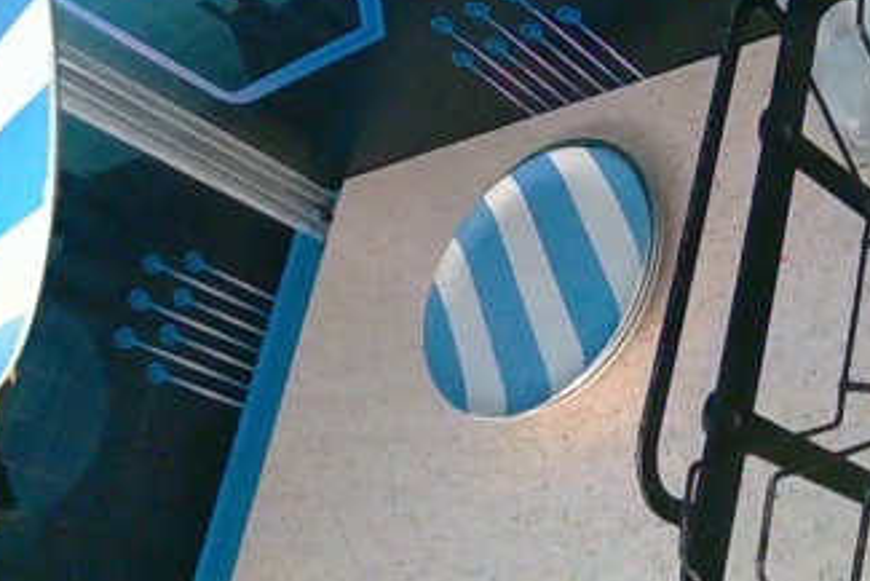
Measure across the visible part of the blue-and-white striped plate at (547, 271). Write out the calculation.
True size ~ 20.5 cm
Edges: (474, 417), (609, 146)
Size in pixels = sqrt((609 - 474)**2 + (417 - 146)**2) = 303 px
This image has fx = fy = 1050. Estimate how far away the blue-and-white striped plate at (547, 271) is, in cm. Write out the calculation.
Depth = focal length * true size / size in pixels = 1050 * 20.5 / 303 = 71.0 cm
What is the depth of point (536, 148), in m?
0.837
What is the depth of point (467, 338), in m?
0.747
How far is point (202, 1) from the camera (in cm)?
82.6
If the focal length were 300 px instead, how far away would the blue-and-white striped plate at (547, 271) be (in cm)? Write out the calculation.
Depth = focal length * true size / size in pixels = 300 * 20.5 / 303 = 20.3 cm
